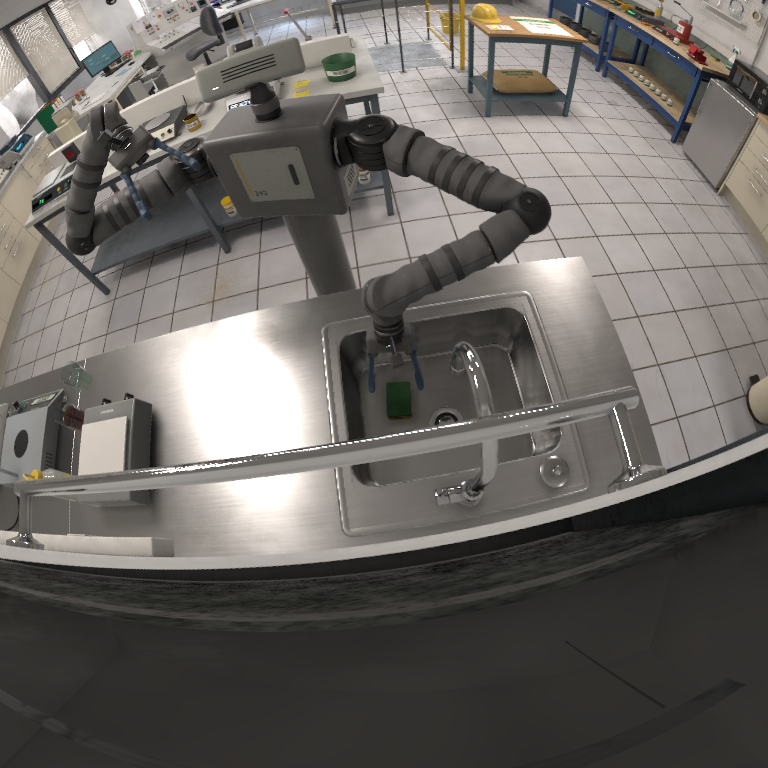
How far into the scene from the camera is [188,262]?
2.356 meters

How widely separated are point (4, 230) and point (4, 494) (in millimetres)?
3110

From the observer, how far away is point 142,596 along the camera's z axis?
86.2 cm

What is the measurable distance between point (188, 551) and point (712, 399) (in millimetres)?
2417

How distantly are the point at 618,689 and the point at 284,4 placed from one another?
8.244 metres

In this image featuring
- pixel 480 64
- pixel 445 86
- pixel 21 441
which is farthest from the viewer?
pixel 480 64

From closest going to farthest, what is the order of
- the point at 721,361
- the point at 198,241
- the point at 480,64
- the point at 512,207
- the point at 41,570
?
1. the point at 512,207
2. the point at 41,570
3. the point at 721,361
4. the point at 198,241
5. the point at 480,64

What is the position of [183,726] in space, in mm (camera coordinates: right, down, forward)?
(-130, 222, 161)

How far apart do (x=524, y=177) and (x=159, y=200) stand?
2359mm

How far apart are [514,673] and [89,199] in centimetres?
110.2

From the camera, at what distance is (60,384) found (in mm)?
1010

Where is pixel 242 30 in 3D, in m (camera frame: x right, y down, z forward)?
(-2.094, -5.231, 3.851)

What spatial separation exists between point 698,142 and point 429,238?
8.906 feet

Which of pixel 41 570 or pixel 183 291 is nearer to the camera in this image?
pixel 41 570

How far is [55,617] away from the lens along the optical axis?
415 millimetres

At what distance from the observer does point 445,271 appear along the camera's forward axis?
27.58 inches

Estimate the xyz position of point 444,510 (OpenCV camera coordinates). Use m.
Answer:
(0.122, 0.256, 0.759)

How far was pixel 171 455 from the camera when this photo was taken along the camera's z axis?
34.29 inches

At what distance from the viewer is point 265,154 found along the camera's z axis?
748 mm

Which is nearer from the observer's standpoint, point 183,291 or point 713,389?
point 713,389

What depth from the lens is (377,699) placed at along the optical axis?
21.8 centimetres

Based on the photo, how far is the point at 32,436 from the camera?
0.868 meters

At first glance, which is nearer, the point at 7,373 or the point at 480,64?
the point at 7,373
